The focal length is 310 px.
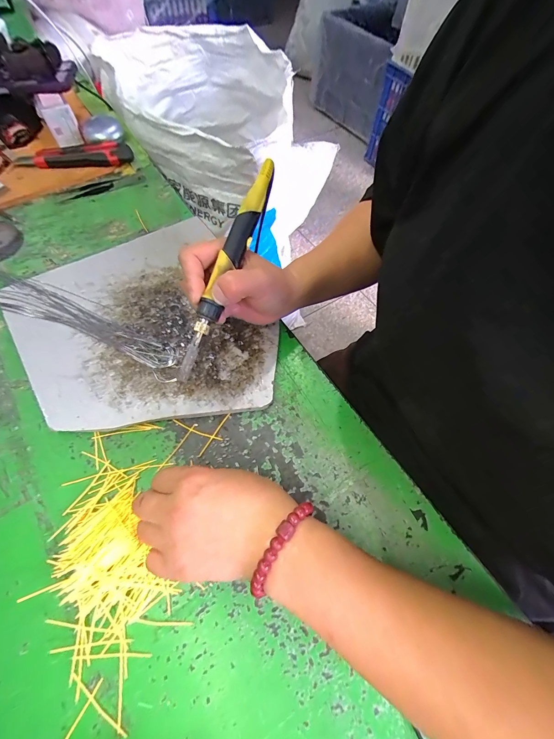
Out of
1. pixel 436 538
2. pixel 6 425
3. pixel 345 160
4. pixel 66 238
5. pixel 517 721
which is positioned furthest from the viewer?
pixel 345 160

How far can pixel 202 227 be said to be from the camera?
429mm

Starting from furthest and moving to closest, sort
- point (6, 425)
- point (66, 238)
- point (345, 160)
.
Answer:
point (345, 160)
point (66, 238)
point (6, 425)

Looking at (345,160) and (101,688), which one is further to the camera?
(345,160)

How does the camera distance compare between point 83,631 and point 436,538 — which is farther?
point 436,538

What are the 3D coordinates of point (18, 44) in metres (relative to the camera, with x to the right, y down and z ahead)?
(-0.398, -0.500, 0.480)

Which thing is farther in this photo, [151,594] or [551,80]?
[151,594]

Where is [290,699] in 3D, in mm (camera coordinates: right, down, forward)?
(9, 225, 213)

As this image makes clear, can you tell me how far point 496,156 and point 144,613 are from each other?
37.1 centimetres

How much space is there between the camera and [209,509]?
0.21 m

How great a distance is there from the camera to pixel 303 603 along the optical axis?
0.600ft

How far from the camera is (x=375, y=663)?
16.6 cm

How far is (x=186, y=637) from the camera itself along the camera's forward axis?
22.7cm

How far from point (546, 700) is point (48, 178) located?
0.71 metres

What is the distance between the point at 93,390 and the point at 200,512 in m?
0.18

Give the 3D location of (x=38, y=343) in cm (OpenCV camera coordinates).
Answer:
(-24.9, -2.6, 32.5)

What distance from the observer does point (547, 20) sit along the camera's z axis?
14.7cm

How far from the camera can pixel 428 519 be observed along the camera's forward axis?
27.3cm

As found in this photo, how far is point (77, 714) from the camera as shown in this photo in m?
0.20

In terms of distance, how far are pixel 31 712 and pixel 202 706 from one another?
0.11 m

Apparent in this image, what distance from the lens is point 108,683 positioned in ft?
0.70

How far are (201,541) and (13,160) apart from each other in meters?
0.63

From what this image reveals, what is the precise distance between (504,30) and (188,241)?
34.4 cm
